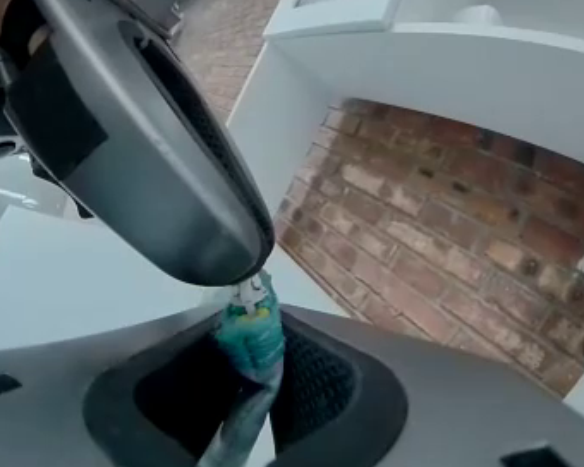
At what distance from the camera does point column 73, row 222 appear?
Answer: About 41.1cm
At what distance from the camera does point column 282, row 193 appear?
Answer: About 69.0cm
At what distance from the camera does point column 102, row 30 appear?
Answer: About 4.8cm
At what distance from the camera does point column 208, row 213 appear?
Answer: About 6.8cm
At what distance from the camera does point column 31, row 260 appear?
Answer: About 28.3cm
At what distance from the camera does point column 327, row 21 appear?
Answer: About 30.8cm
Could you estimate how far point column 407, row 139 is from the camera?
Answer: About 54.9cm
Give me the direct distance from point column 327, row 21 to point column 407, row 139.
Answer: About 33.5cm
